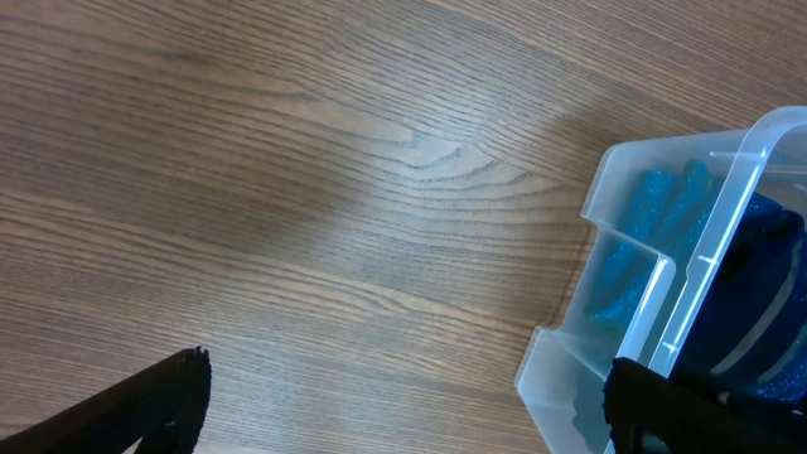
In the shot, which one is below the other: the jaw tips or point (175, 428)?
In the shot, point (175, 428) is below the jaw tips.
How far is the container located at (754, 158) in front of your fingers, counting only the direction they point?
13 cm ahead.
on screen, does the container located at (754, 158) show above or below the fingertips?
The container located at (754, 158) appears above the fingertips in the picture.
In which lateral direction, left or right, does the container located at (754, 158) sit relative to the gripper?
I'm going with right.
